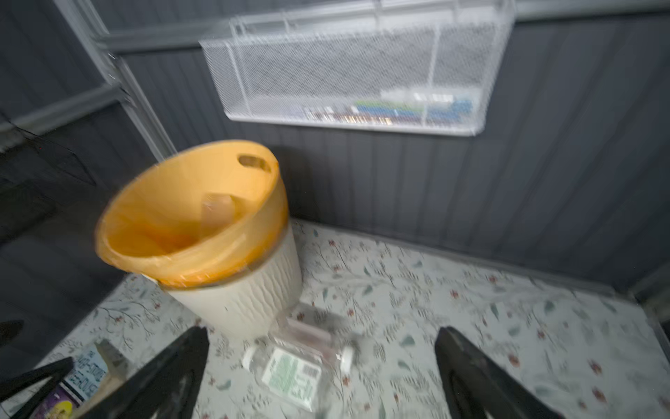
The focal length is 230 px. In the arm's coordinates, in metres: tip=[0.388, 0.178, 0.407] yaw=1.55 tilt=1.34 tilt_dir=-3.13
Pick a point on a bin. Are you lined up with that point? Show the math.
Bin: pixel (229, 269)
Going straight down, the gripper lands: below the image
Error right in the image: about -0.149 m
Error up in the image: about 0.147 m
Image right, in the arm's axes = (cos(yaw), sin(yaw)) = (cos(1.55), sin(1.55)) = (0.021, 1.000)
Image up, in the arm's axes = (-sin(yaw), cos(yaw)) = (-1.000, 0.021)
Move = error right * image right + error up * image up = -0.149 * (0.021, 1.000) + 0.147 * (-1.000, 0.021) = (-0.150, -0.146) m
Goal = tip + move = (0.388, 0.178) + (-0.150, -0.146) = (0.238, 0.032) m
Length of the move = sqrt((-0.150)^2 + (-0.146)^2) = 0.209 m
Lined up (within 0.02 m)? 0.209 >= 0.02, so no
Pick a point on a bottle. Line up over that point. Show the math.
Bottle: pixel (287, 373)
Going straight down, the gripper lands: below the image
Error right in the image: about -0.109 m
Error up in the image: about 0.094 m
Image right, in the arm's axes = (cos(yaw), sin(yaw)) = (cos(1.55), sin(1.55)) = (0.021, 1.000)
Image up, in the arm's axes = (-sin(yaw), cos(yaw)) = (-1.000, 0.021)
Move = error right * image right + error up * image up = -0.109 * (0.021, 1.000) + 0.094 * (-1.000, 0.021) = (-0.096, -0.107) m
Goal = tip + move = (0.388, 0.178) + (-0.096, -0.107) = (0.292, 0.071) m
Length of the move = sqrt((-0.096)^2 + (-0.107)^2) = 0.144 m
Lined up before the move (within 0.02 m)? 0.144 >= 0.02, so no
